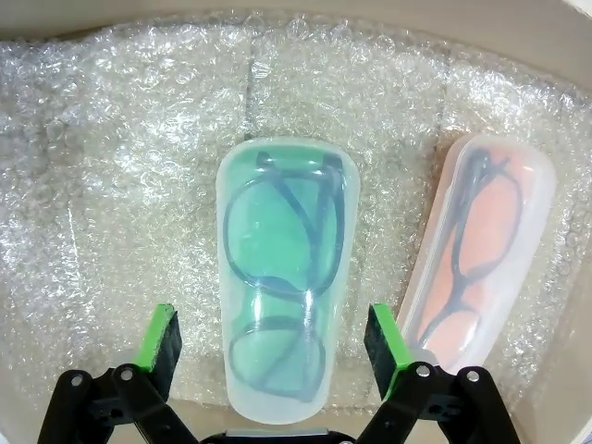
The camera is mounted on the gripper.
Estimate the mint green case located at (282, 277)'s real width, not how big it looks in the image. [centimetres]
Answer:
6.3 centimetres
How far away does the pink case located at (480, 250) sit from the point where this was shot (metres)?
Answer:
0.152 metres
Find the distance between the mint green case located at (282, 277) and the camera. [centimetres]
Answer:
14.8 centimetres
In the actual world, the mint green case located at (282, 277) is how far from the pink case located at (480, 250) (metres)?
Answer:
0.100 metres
